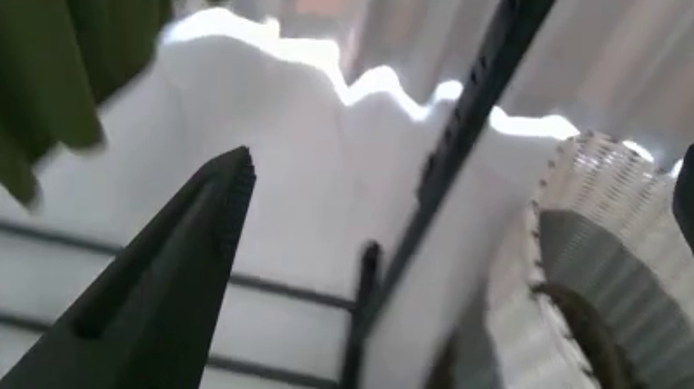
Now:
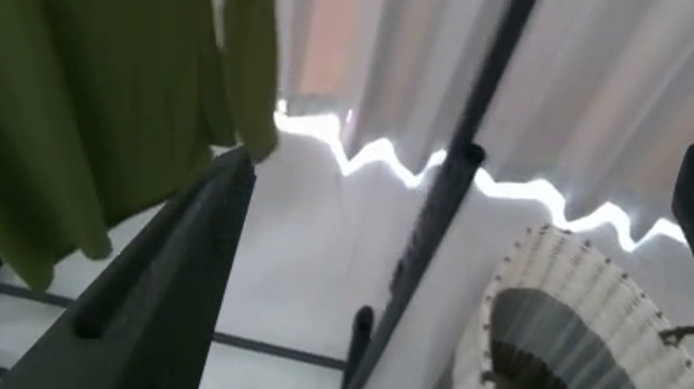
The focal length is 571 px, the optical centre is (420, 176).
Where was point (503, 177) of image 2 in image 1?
[516, 111]
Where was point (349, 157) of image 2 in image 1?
[349, 84]
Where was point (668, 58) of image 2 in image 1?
out of view
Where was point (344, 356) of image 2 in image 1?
[349, 295]
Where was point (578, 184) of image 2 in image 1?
[599, 118]
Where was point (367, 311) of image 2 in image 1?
[373, 246]
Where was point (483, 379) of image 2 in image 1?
[534, 293]
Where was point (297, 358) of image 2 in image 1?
[297, 297]
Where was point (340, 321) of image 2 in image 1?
[343, 258]
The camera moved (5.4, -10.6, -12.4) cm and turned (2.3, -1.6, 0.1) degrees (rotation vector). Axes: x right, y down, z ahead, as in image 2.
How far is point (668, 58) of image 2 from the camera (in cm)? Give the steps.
Same point in image 1: out of view, so can't triangulate
Estimated depth ~ 115.2 cm
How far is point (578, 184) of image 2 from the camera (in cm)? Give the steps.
Same point in image 1: (599, 118)
Lens distortion: small
With the camera's turn undone = (599, 118) rotated by (-2.3, 1.6, -0.1) degrees = (616, 140)
Disparity in y = 140 - 184 = -44 px
Pixels from centre = 140 - 176 = -36 px
Depth = (focal length * move down - pixels from centre * move ahead) / disparity = (571 * (-10.6) - (-36) * (-12.4)) / (-44) = (-6052.6 - 446.4) / (-44) = -6499 / (-44) = 147.7 cm
